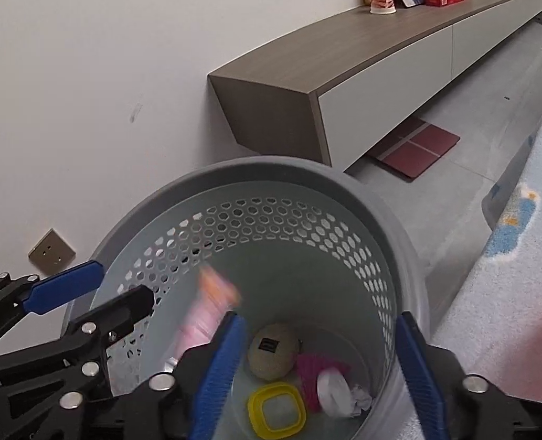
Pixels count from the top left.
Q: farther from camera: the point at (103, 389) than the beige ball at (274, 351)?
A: No
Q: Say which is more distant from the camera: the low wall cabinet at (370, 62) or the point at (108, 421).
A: low wall cabinet at (370, 62)
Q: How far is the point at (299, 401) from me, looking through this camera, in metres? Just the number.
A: 0.347
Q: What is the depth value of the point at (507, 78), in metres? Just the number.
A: 1.059
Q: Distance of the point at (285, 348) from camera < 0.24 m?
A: No
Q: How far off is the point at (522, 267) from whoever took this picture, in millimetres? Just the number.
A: 151
